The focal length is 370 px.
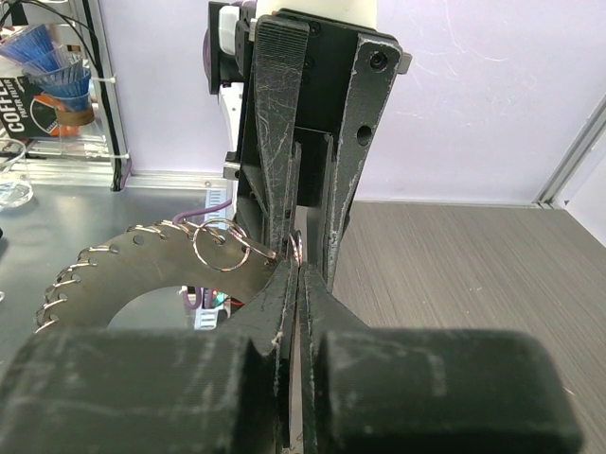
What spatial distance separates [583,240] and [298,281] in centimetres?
91.3

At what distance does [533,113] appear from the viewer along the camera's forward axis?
0.791 metres

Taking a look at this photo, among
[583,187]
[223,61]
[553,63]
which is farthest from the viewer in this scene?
[583,187]

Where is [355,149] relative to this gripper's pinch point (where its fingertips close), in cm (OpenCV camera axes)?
(2.6, -5.2, 1.6)

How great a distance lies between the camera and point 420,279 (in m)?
0.638

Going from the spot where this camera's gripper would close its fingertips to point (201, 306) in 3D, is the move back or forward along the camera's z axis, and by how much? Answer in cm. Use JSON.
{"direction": "forward", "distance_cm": 37.8}

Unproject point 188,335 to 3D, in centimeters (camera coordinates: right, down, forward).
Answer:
(-1.1, 1.0, 3.4)

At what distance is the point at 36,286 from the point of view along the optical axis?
517 mm

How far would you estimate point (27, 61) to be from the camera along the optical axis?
63.0cm

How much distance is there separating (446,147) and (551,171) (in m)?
0.315

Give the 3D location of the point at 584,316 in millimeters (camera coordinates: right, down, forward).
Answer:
(478, 153, 625)

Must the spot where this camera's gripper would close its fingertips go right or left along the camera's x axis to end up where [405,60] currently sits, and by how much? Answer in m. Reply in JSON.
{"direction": "right", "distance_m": 0.053}

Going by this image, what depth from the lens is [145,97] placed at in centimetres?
65.3

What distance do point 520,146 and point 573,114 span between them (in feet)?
0.393

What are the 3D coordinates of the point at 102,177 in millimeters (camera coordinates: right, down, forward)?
(-397, -97, 725)

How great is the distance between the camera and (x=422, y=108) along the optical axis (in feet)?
2.450

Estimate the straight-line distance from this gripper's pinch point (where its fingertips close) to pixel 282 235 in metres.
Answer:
0.018

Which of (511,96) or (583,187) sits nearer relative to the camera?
(511,96)

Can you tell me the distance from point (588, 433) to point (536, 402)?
60.2 centimetres

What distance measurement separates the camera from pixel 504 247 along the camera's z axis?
2.426ft

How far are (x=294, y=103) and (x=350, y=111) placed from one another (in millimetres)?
25

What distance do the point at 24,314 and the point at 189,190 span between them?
13.50 inches

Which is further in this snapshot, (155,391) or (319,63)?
(319,63)

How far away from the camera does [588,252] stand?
772 mm

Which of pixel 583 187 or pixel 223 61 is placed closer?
pixel 223 61

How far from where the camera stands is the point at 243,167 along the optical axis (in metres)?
0.201

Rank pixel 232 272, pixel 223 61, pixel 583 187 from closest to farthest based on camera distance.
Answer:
pixel 232 272
pixel 223 61
pixel 583 187
